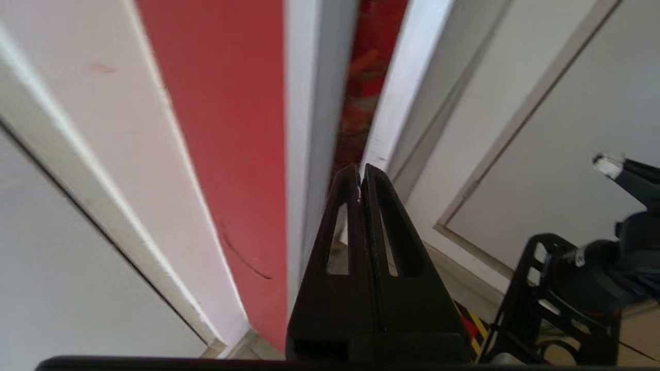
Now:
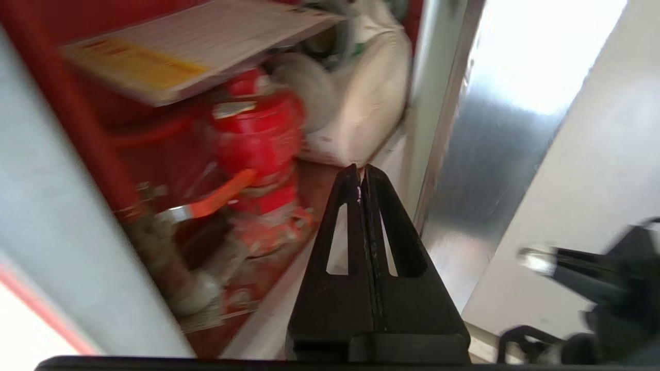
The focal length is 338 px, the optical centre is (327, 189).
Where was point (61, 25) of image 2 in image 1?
out of view
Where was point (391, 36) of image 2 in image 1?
out of view
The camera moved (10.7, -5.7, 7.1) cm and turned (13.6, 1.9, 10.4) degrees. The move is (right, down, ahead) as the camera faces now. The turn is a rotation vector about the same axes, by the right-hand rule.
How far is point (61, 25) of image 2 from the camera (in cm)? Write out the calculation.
Match in image 1: out of view, so can't triangulate
Depth ~ 26.6 cm
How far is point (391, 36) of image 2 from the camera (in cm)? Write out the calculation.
Match in image 1: out of view, so can't triangulate
Depth ~ 56.1 cm
